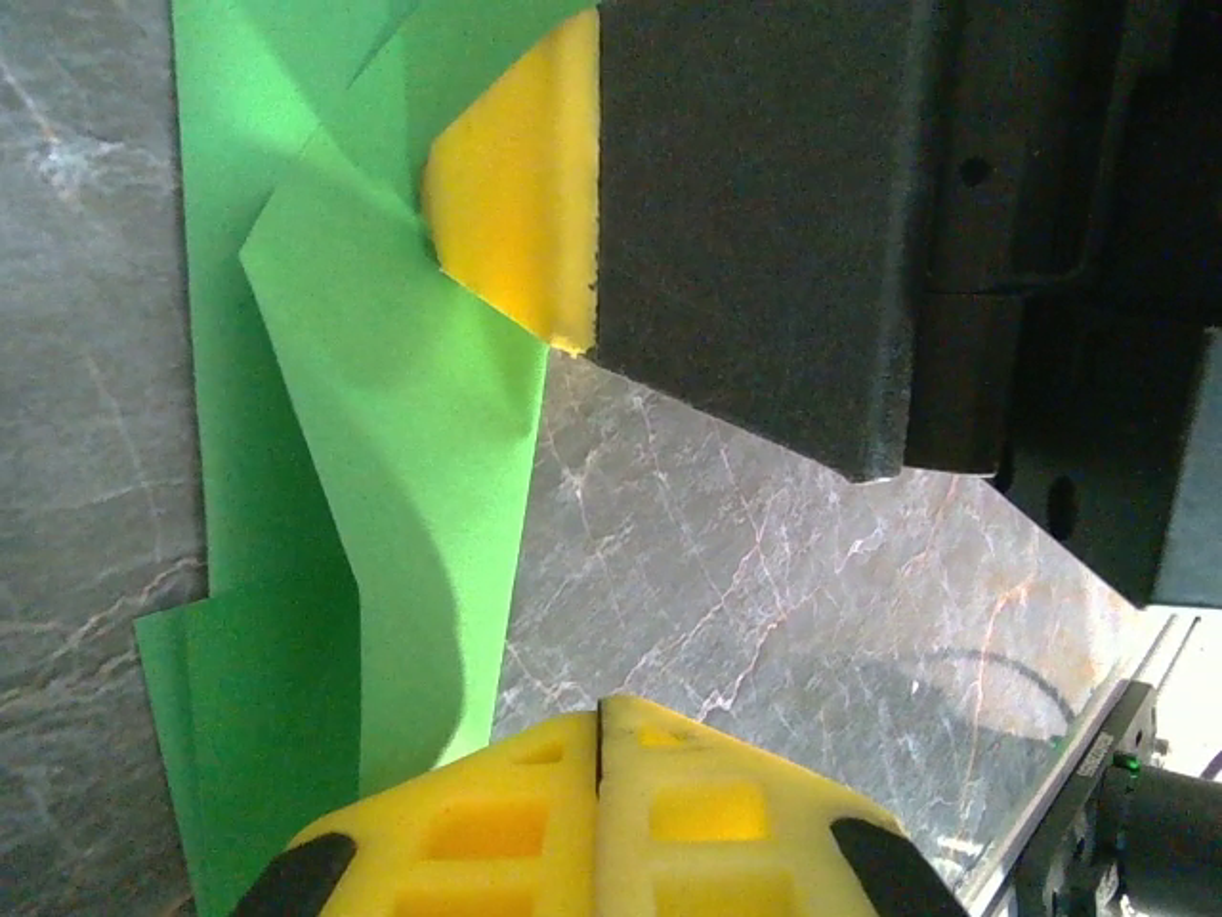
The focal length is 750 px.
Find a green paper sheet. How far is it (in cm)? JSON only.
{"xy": [337, 663], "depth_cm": 9.7}
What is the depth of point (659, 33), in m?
0.072
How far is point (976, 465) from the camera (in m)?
0.082
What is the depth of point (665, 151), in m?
0.075
